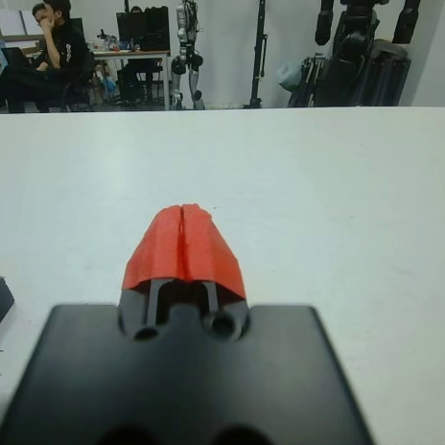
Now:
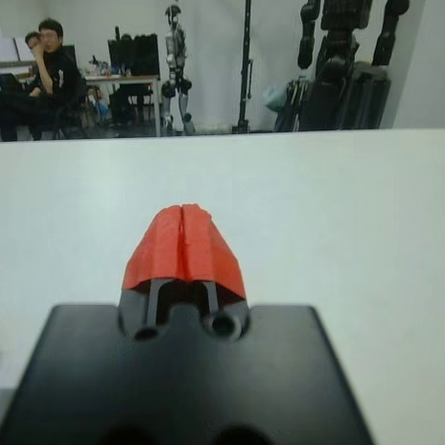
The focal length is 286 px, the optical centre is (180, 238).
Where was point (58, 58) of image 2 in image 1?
[65, 32]
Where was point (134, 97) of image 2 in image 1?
[143, 73]
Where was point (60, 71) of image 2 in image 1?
[68, 45]
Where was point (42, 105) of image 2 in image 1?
[50, 80]
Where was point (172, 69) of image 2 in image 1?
[182, 44]
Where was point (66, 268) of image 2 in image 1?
[78, 235]
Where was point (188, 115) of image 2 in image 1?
[198, 93]
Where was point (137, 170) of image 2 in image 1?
[147, 144]
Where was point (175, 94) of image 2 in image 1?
[185, 71]
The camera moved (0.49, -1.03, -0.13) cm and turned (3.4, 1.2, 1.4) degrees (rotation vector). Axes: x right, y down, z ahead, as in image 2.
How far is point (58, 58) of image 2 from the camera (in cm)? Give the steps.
In image 1: (65, 32)
Lens distortion: small
With the camera's turn undone = (65, 32) rotated by (-3.4, -1.2, -1.4) degrees = (58, 58)
Disparity in x = 58 - 58 = 0 px, too small to triangulate
Depth by eye ≈ 234.4 cm
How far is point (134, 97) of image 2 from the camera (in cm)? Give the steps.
In image 1: (143, 73)
Lens distortion: small
With the camera's turn undone = (143, 73) rotated by (-3.4, -1.2, -1.4) degrees = (134, 95)
Disparity in y = 95 - 97 = -2 px, too small to triangulate
Depth by eye ≈ 292.7 cm
